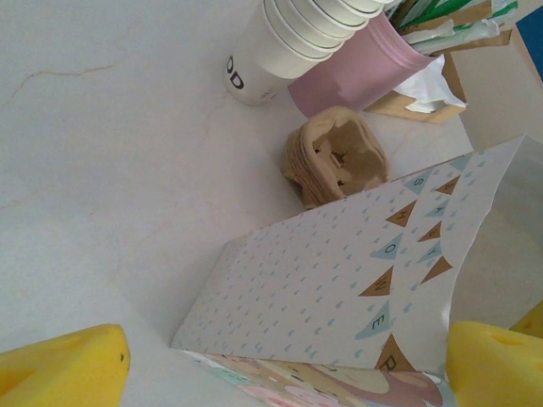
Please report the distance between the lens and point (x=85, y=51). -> About 34.5 cm from the camera.
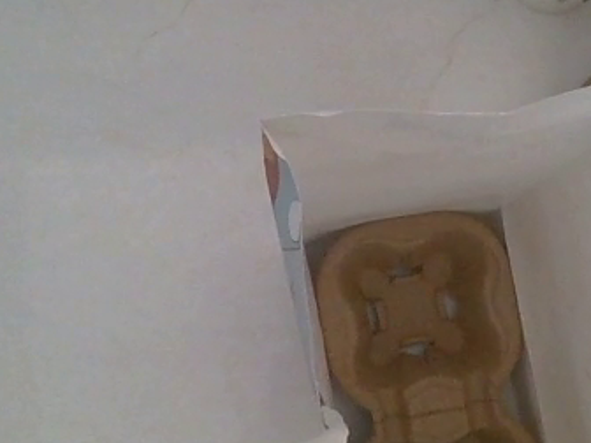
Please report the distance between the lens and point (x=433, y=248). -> About 38.8 cm from the camera.
